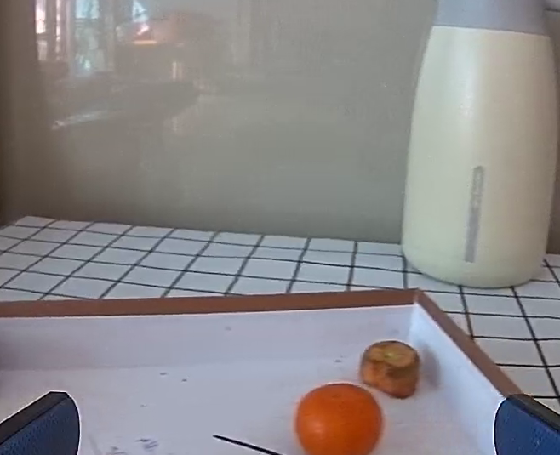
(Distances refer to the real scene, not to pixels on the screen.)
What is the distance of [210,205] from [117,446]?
0.415 m

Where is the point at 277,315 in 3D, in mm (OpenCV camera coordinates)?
(-2, 53, 383)

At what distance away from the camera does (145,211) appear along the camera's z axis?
711mm

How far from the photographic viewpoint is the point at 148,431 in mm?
317

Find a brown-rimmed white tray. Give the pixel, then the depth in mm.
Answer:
[469, 348], 331 mm

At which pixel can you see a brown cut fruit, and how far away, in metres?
(390, 366), 0.351 metres

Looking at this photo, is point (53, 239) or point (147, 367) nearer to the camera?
point (147, 367)

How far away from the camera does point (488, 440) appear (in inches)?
11.70

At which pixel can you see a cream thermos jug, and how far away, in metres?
[482, 135], 0.487 metres

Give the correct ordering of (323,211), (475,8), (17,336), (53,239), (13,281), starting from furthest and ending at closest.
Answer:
(323,211)
(53,239)
(13,281)
(475,8)
(17,336)

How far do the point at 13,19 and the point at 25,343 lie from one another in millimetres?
478

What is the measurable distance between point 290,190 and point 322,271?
0.473 feet

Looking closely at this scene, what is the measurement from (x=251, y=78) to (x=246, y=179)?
0.107m

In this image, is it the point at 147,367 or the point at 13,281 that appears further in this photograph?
the point at 13,281

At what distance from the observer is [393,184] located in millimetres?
653

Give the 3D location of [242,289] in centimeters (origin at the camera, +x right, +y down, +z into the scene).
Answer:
(-3.1, 5.0, 51.2)

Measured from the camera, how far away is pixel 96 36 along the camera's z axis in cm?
67.0

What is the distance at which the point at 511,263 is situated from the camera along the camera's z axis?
51.1 cm

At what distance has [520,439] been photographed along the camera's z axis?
4.78 inches

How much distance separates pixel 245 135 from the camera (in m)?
0.669
